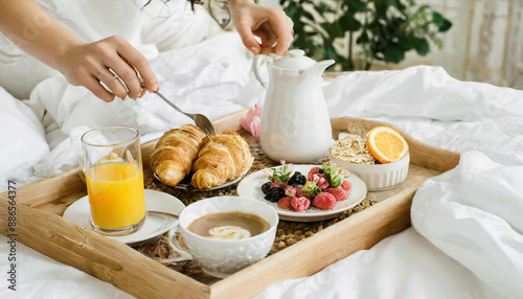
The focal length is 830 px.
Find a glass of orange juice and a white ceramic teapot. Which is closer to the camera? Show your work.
Glass of orange juice: at (114, 179), depth ≈ 105.9 cm
White ceramic teapot: at (294, 109), depth ≈ 125.6 cm
Comparison: 105.9 < 125.6
Closer to the camera: glass of orange juice
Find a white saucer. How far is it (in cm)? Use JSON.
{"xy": [150, 223], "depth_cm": 110.2}
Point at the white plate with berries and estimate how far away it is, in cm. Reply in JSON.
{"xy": [304, 190], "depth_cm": 112.4}
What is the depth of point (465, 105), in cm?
144.3
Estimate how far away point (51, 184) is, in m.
1.20
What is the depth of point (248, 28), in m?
1.36
